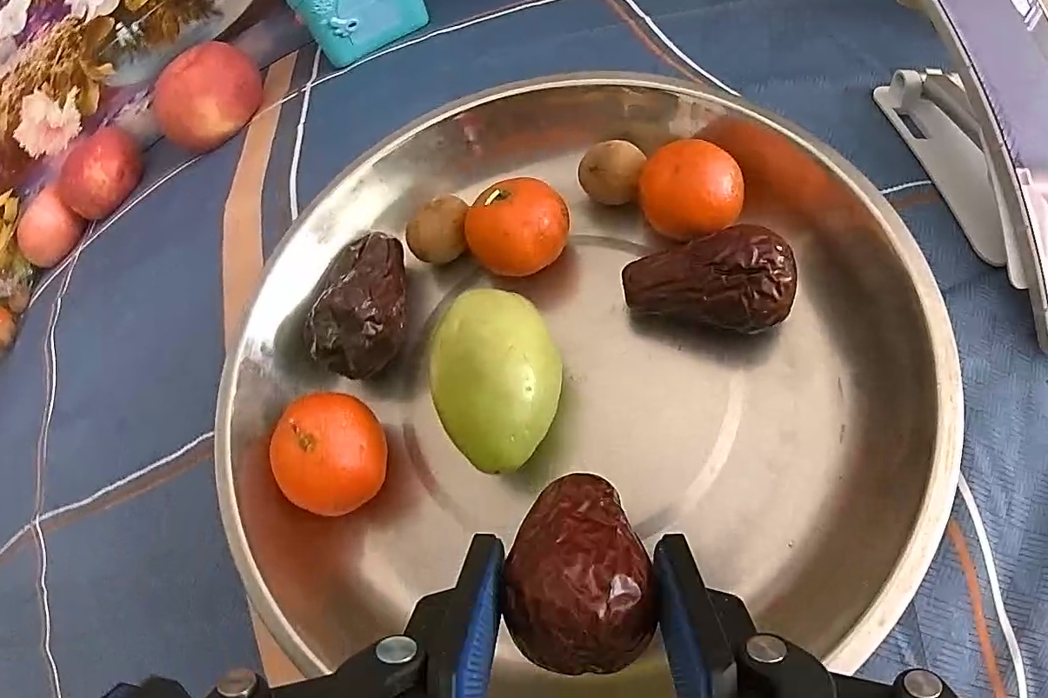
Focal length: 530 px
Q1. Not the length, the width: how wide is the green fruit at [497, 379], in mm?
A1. 38 millimetres

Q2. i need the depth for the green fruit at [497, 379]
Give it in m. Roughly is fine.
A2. 0.14 metres

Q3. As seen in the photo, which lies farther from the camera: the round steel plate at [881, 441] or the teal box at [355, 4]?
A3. the teal box

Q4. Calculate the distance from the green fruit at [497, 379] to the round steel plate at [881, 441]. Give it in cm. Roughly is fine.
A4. 11 centimetres

